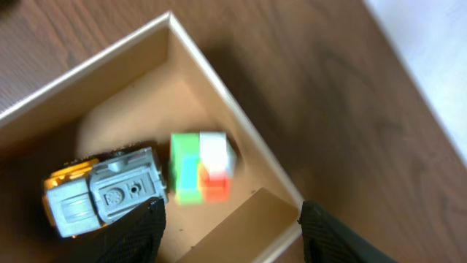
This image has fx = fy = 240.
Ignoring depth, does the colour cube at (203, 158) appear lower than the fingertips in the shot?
No
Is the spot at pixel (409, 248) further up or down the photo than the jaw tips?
Down
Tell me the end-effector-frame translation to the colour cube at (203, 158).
26 mm to the left, 39 mm down and 110 mm forward
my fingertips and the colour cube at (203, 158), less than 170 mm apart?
Yes
